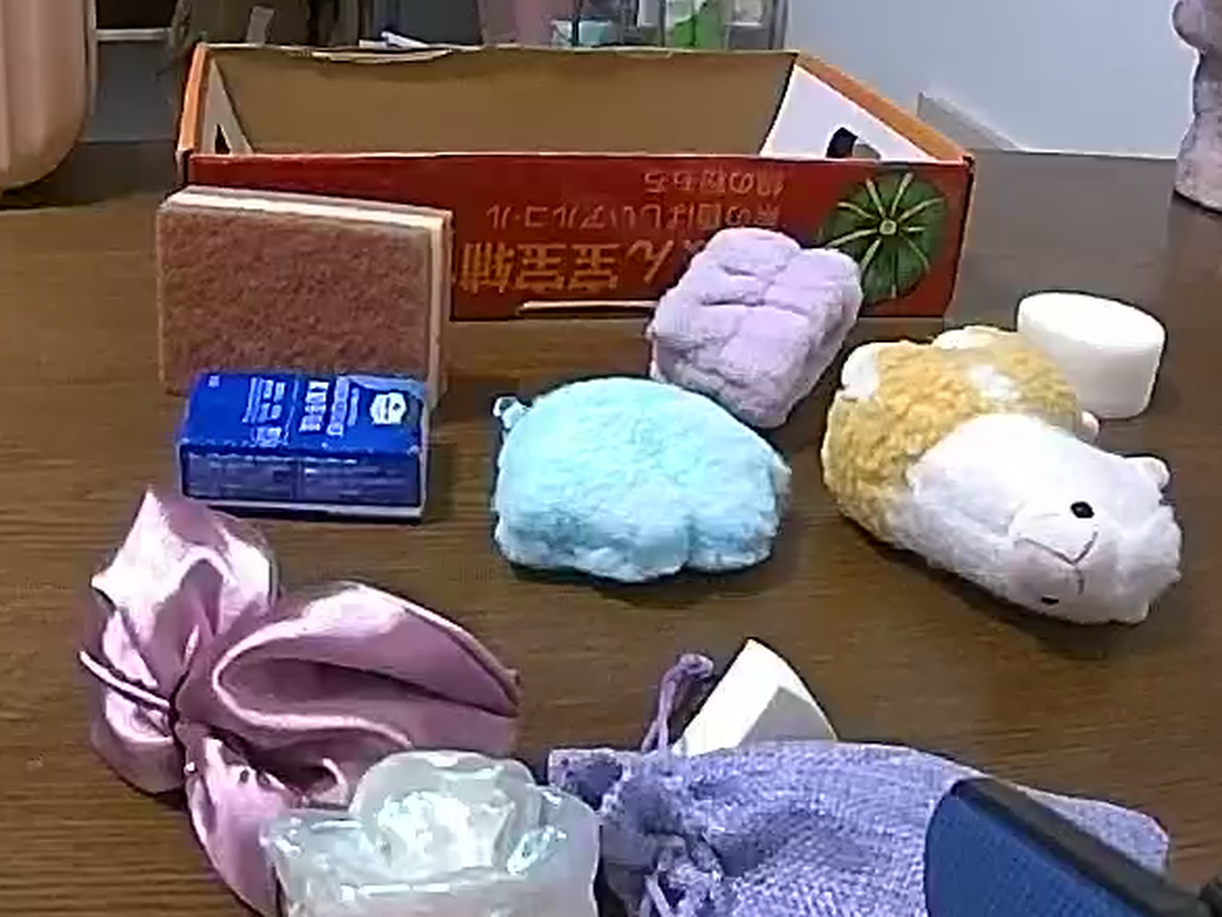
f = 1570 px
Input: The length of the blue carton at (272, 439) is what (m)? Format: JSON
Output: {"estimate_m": 0.074}
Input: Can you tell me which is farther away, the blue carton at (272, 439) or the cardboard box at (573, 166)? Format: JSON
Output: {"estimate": "cardboard box"}
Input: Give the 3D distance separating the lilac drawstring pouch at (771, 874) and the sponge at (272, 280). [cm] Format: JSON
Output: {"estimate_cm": 29.6}
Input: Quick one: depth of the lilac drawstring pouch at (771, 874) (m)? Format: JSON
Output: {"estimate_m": 0.295}
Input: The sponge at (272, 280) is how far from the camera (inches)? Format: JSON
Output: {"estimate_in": 20.8}
